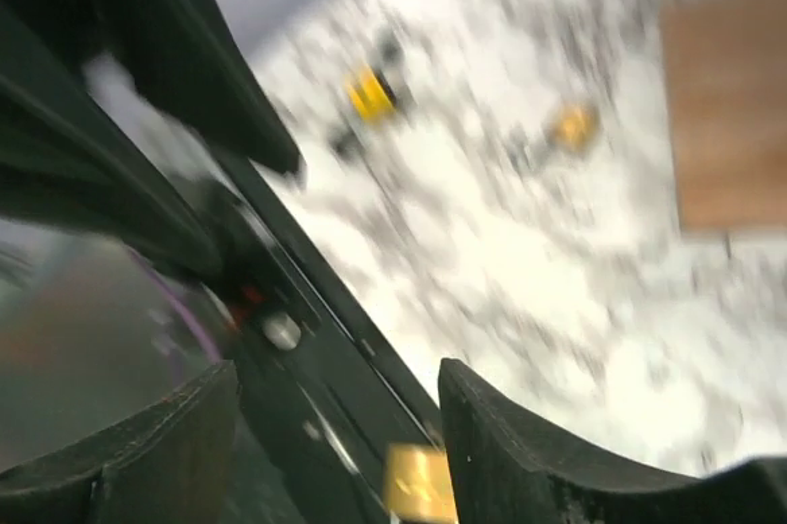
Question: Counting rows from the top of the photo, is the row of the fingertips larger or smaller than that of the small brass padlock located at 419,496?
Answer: Smaller

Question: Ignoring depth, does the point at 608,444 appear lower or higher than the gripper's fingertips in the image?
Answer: Lower

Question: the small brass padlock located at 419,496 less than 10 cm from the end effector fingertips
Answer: Nope

